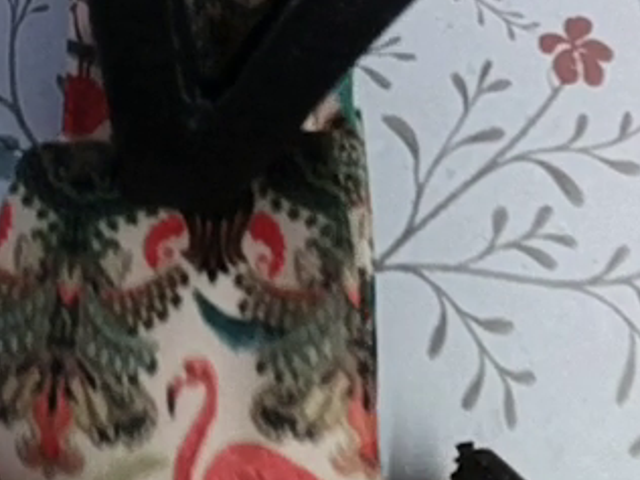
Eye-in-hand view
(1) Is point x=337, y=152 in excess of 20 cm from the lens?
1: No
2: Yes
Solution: 1: No
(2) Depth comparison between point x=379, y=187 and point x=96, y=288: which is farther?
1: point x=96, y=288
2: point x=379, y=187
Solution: 2: point x=379, y=187
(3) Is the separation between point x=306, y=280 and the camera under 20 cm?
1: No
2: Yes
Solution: 2: Yes
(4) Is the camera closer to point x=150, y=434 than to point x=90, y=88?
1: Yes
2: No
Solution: 1: Yes
